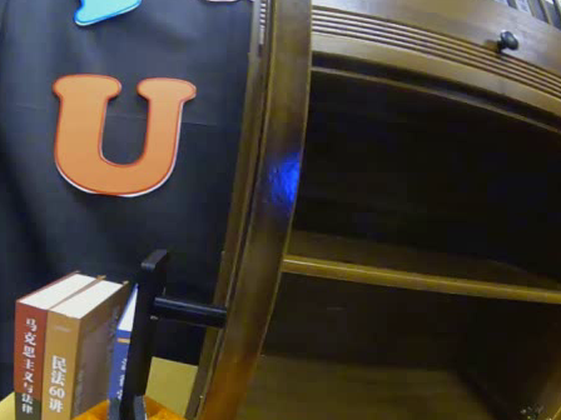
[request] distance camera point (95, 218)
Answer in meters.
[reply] 0.745
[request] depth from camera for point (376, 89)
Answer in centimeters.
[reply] 39.1
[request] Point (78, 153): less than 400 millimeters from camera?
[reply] No.
